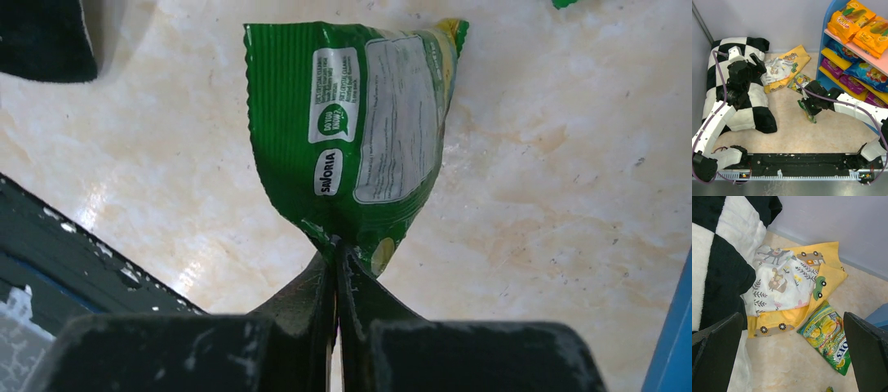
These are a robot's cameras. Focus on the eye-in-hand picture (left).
(1) Project the fingertip-to-held bag at 358,122 vector onto the approach axis: how long is it, in inches? Tell me briefly.
Solution: Estimated 0.3 inches.
(2) Measure the sideways offset of the held bag at 358,122 from the jaws. In inches, please. Tell me briefly.
Solution: I'd say 0.3 inches right.
